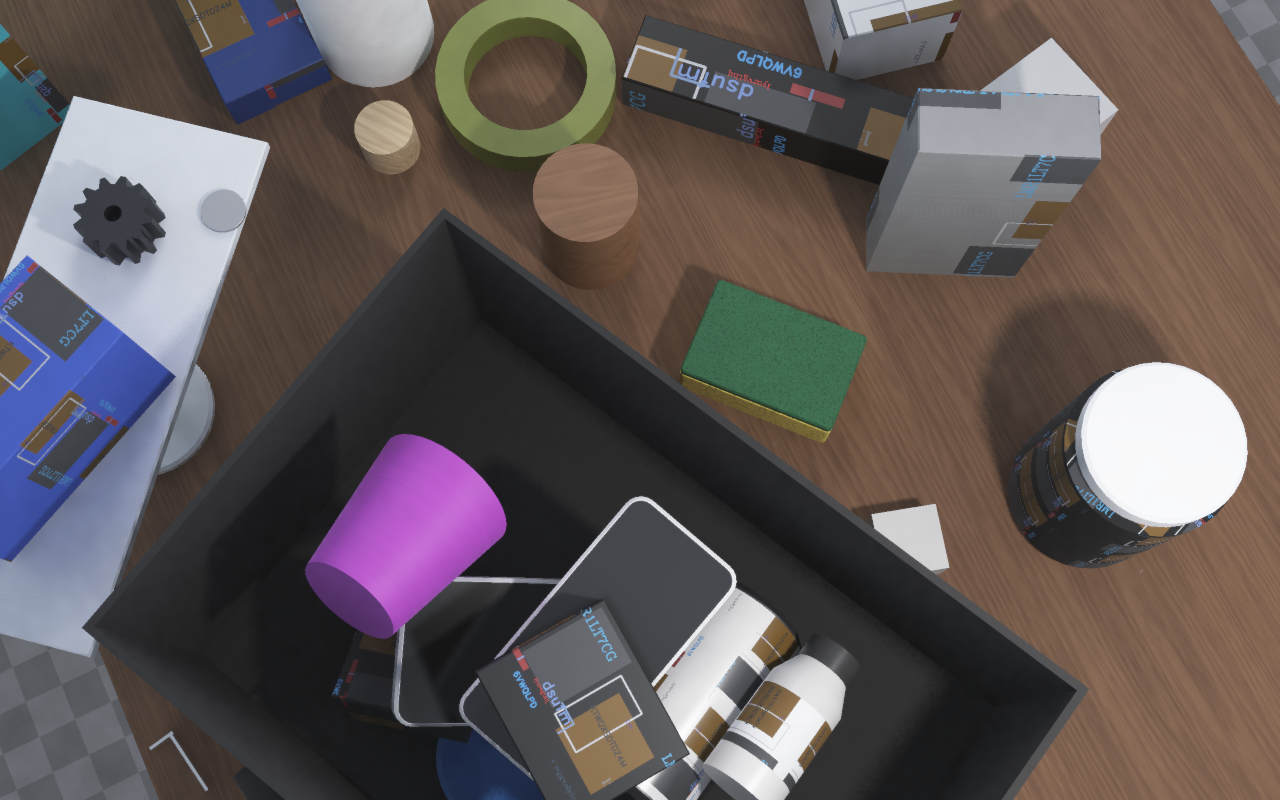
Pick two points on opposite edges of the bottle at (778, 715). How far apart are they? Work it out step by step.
Real size ≈ 4.1 cm
Endpoints: (752, 697), (821, 746)
Apparent size = √((821 - 752)² + (746 - 697)²) = 85 px
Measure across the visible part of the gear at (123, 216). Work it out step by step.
Real size ≈ 4.1 cm
Endpoints: (86, 243), (152, 197)
Apparent size = √((152 - 86)² + (243 - 197)²) = 80 px
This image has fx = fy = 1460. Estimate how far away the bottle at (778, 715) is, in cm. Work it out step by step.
Depth = focal length × real size / apparent size = 1460 × 4.1 / 85 = 70.4 cm
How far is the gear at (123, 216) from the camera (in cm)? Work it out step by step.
Depth = focal length × real size / apparent size = 1460 × 4.1 / 80 = 74.8 cm
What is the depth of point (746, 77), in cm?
88.2
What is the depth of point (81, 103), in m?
0.80
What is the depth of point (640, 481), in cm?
85.7
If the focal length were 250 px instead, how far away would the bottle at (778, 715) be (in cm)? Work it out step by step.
Depth = focal length × real size / apparent size = 250 × 4.1 / 85 = 12.1 cm
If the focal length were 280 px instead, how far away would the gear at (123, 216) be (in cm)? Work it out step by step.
Depth = focal length × real size / apparent size = 280 × 4.1 / 80 = 14.3 cm
